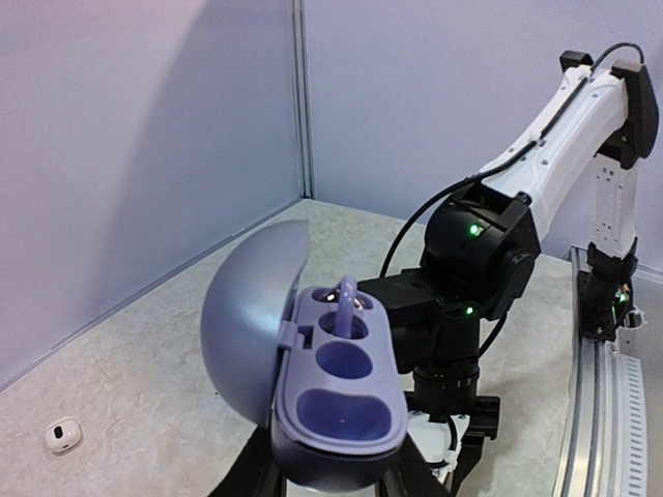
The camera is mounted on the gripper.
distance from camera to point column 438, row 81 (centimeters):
70.3
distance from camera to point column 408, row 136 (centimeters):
80.5
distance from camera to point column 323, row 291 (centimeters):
10.4
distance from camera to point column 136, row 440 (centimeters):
33.9
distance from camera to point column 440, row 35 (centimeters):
64.9
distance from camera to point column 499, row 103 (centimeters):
65.0
